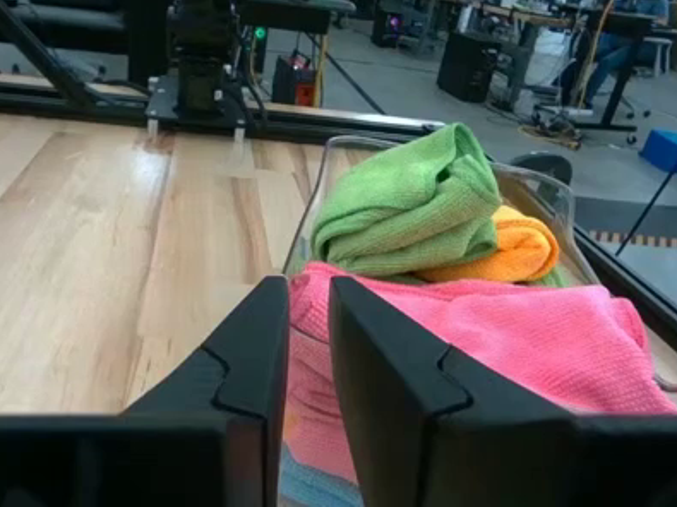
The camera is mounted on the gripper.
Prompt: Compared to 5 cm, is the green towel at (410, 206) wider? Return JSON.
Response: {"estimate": true}

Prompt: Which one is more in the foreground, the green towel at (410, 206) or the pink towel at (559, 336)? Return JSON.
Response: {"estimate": "pink towel"}

